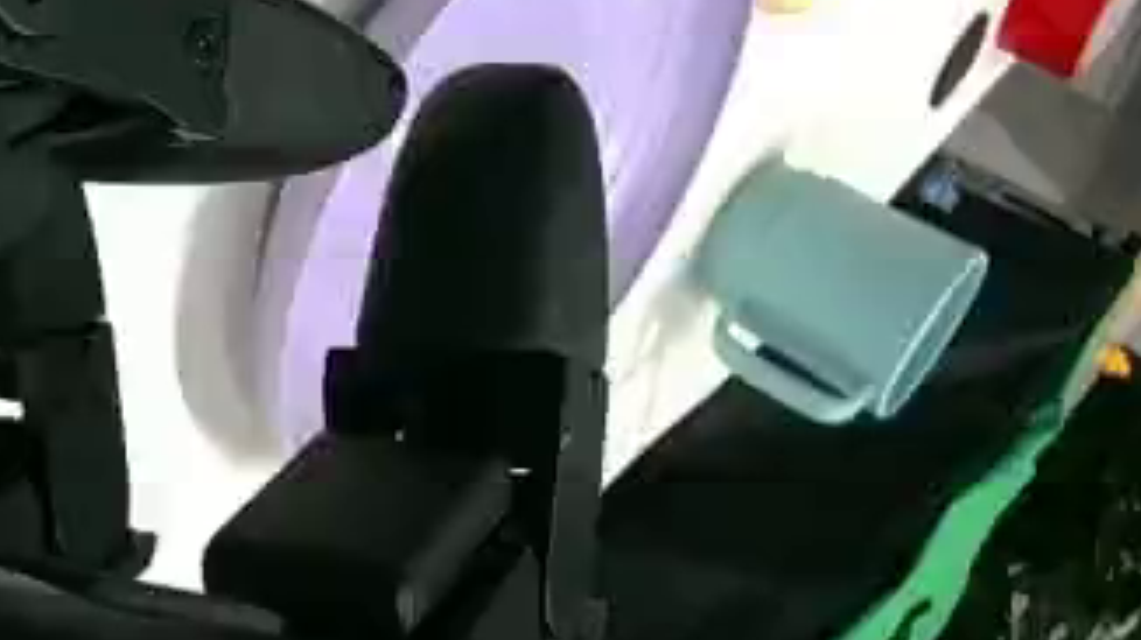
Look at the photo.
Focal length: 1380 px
> How wide is the mug where the fingers would close on it?
10.9 centimetres
